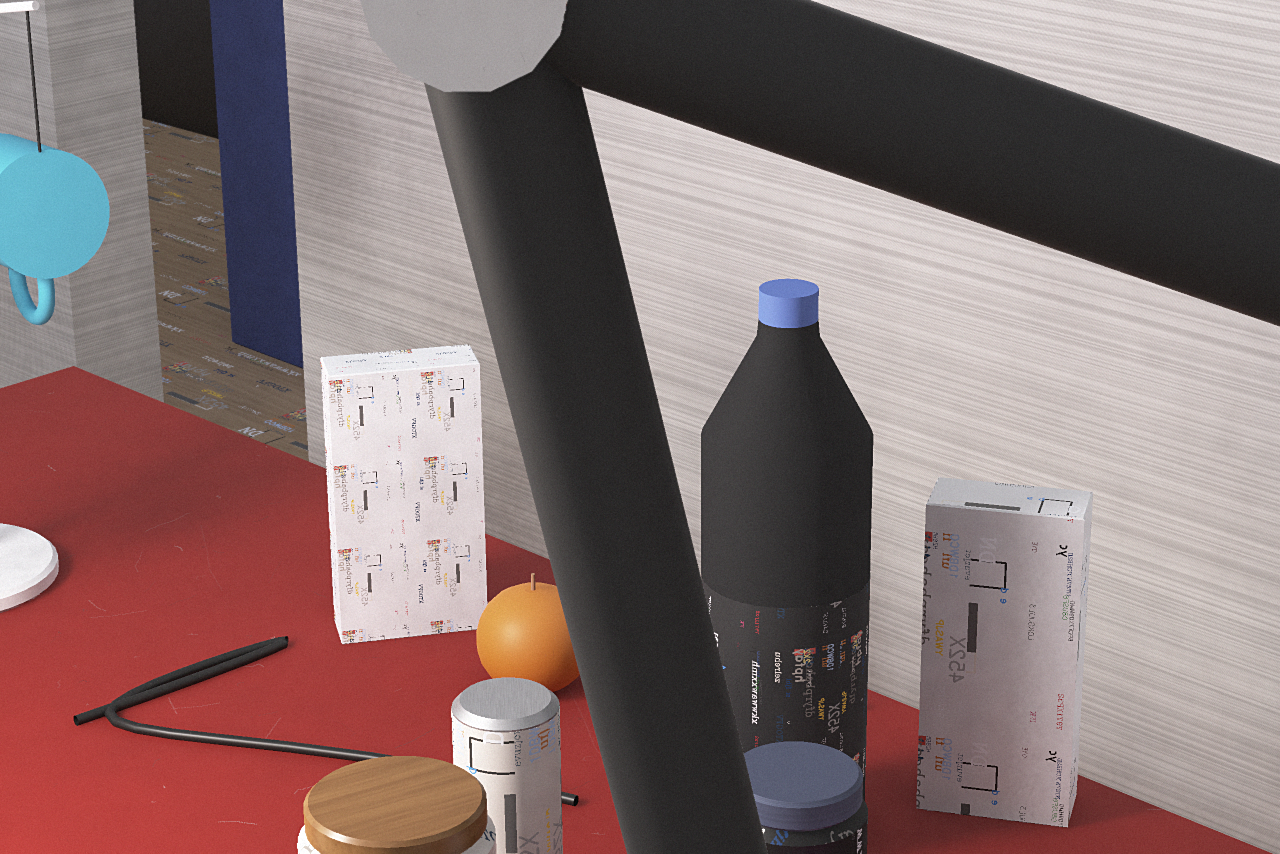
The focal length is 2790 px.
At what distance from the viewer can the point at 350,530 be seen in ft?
5.59

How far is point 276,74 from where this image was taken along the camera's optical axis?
3.97m

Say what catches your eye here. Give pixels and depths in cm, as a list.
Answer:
- bottle (790,534): 139.9 cm

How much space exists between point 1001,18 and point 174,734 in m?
0.68

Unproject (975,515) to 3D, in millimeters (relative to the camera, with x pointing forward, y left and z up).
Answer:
(1462, -176, -46)

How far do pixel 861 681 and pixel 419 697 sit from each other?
32.4 centimetres

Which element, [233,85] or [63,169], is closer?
[63,169]

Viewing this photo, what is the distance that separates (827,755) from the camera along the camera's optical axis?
129.0cm

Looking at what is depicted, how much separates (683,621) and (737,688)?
47.2cm

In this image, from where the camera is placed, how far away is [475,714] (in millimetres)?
1355

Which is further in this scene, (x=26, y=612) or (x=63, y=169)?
(x=26, y=612)

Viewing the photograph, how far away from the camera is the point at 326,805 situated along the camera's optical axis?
4.056 feet

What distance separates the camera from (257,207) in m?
4.09

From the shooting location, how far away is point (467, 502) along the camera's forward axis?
171.7cm

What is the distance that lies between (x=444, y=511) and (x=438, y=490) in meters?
0.01

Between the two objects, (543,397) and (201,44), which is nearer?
(543,397)

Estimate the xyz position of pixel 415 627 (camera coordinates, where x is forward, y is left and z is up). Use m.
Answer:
(1.739, 0.140, -0.125)

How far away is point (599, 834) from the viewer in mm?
1512
